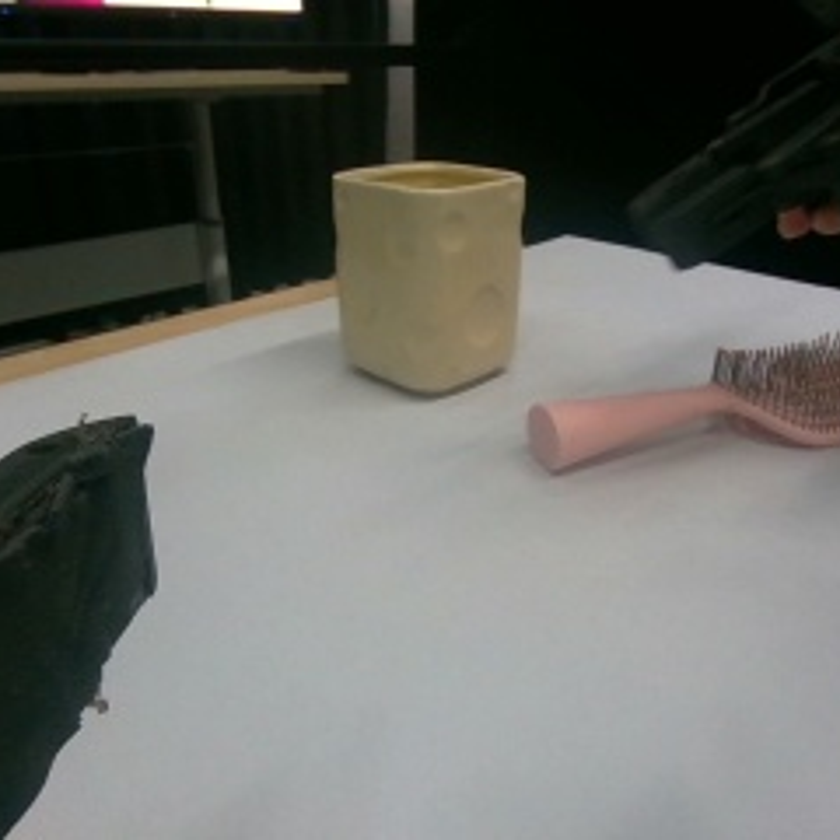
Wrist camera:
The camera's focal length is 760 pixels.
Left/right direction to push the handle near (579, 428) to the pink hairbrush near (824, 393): right.
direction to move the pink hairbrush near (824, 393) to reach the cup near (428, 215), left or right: left
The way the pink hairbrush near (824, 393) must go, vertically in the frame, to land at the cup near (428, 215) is up.
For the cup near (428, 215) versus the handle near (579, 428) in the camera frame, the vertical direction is up.
